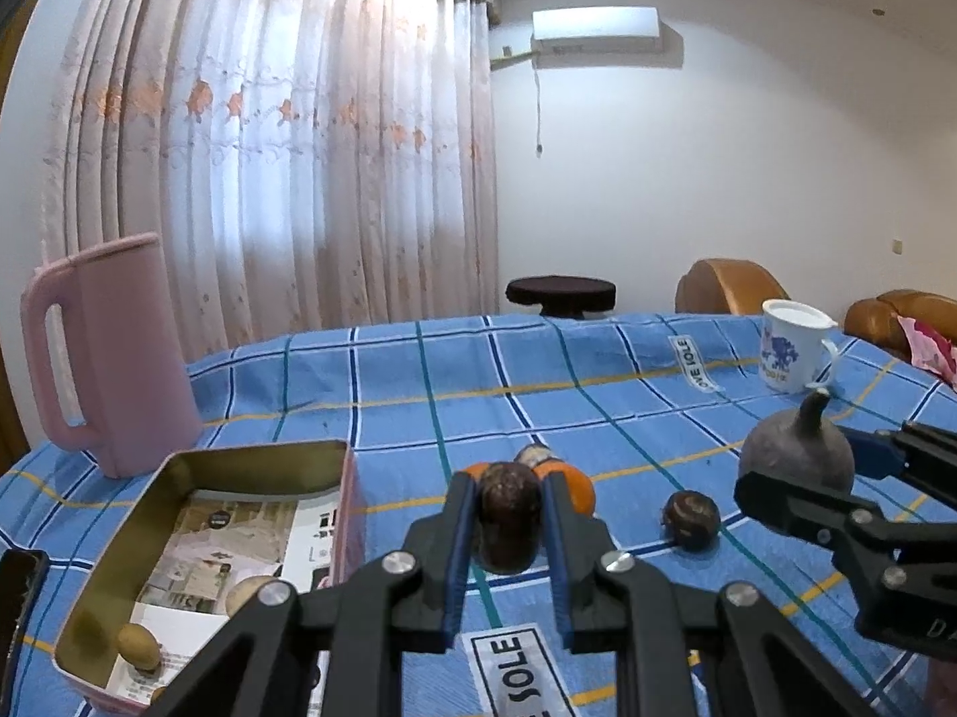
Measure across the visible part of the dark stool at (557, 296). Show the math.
True size ≈ 59.1 cm
Opposite edges: (505, 293), (615, 300)
Apparent size = sqrt((615 - 505)^2 + (300 - 293)^2) = 110 px
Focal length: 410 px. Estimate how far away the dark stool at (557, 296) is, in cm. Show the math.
Depth = focal length * true size / apparent size = 410 * 59.1 / 110 = 220.3 cm
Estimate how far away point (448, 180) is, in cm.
197.3
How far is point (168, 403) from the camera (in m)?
0.29
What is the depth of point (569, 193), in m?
2.41
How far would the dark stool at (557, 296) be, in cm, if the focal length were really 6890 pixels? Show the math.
Depth = focal length * true size / apparent size = 6890 * 59.1 / 110 = 3701.8 cm
